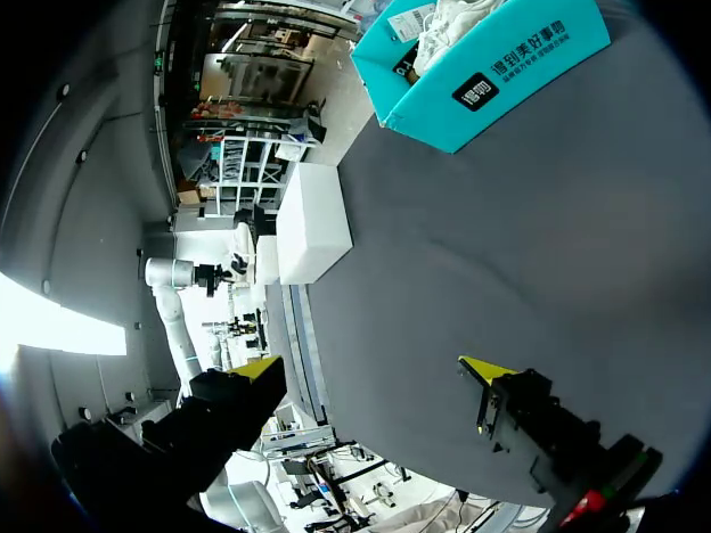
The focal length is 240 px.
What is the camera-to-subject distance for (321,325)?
94.7 cm

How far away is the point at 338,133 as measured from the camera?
2588 mm

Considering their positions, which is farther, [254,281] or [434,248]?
[254,281]

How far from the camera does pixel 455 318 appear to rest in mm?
381

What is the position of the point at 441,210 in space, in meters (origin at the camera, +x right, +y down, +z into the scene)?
(0.153, -0.102, 0.401)

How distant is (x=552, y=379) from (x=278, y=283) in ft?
5.76

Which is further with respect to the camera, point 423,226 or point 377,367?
point 377,367

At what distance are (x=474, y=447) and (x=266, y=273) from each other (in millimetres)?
1645

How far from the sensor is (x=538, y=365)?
0.24 meters

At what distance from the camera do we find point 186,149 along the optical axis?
2464 mm

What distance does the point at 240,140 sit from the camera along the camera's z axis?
2.87 metres

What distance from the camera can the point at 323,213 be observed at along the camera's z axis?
67.9cm

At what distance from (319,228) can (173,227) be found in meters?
5.30

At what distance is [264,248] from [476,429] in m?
1.67

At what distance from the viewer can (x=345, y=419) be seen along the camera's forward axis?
2.676ft

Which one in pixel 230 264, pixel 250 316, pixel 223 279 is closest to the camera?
pixel 230 264

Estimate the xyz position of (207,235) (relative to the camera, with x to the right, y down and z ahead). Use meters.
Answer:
(-3.213, -0.695, 4.466)

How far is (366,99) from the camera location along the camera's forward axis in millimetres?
2055

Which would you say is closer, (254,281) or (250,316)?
(254,281)

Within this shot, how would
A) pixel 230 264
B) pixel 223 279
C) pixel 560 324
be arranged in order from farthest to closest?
1. pixel 223 279
2. pixel 230 264
3. pixel 560 324

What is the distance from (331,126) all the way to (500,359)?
3248 mm

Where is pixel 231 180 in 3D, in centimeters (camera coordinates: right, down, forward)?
(-215.3, -148.9, 356.3)

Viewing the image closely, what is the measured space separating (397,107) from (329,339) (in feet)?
2.64
